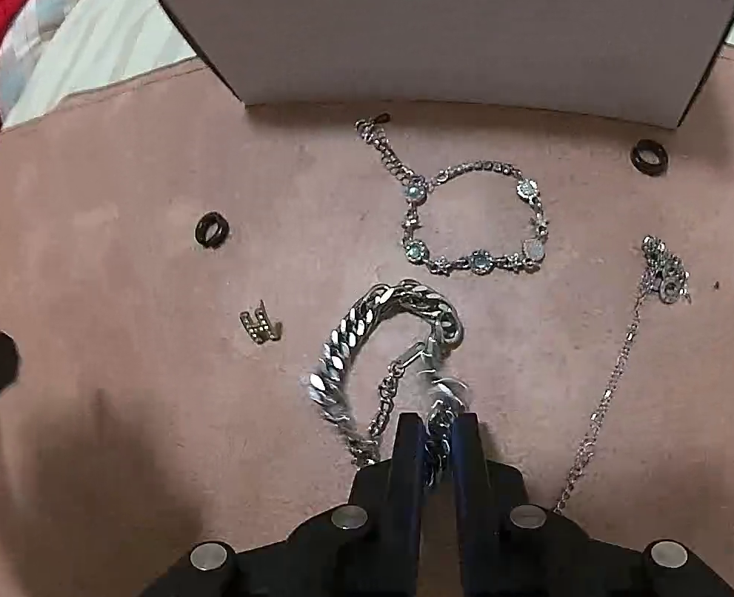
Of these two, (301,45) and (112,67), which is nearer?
(301,45)

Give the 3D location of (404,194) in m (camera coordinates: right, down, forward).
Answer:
(0.012, -0.035, 0.152)

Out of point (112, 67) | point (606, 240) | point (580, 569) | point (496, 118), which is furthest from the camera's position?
point (112, 67)

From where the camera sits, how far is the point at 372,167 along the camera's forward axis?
0.158 meters

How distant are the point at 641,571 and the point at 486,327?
0.085 m

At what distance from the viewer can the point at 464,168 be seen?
14.7 centimetres

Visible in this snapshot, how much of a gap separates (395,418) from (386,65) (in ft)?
0.386

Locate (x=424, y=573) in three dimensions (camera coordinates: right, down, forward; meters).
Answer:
(0.015, 0.081, 0.117)

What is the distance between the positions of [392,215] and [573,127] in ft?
0.237

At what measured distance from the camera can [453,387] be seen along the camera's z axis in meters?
0.130

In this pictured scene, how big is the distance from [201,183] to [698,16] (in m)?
0.187

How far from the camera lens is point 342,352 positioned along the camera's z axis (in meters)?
0.142

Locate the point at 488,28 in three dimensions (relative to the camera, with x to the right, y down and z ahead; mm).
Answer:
(34, -82, 117)

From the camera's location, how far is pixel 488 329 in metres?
0.132

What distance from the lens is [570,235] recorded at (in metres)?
0.132

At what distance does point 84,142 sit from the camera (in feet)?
0.719

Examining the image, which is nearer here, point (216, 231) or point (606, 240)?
point (606, 240)

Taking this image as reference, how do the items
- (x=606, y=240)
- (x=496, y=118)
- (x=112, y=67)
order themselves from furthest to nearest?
(x=112, y=67)
(x=496, y=118)
(x=606, y=240)

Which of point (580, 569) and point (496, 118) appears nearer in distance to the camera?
point (580, 569)

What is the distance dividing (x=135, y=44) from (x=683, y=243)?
317mm

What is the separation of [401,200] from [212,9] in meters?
0.096

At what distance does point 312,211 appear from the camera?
160 mm

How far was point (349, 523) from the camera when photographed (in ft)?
0.252
